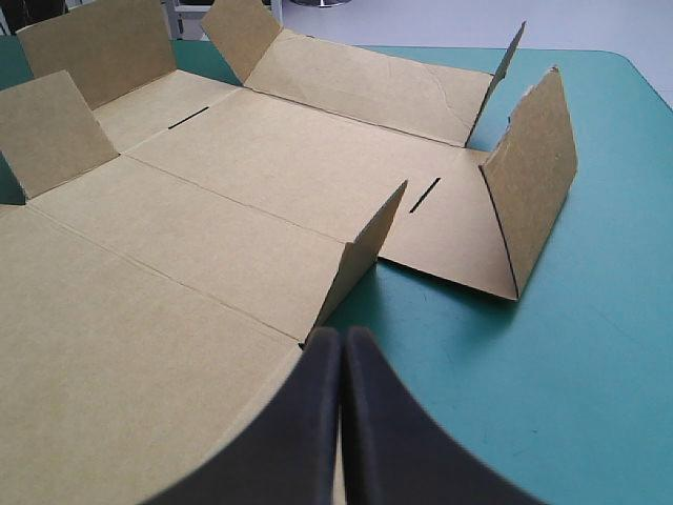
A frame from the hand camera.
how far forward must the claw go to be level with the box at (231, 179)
approx. 34.3 cm
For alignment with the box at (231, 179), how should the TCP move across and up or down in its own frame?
9.4 cm left, 5.0 cm down
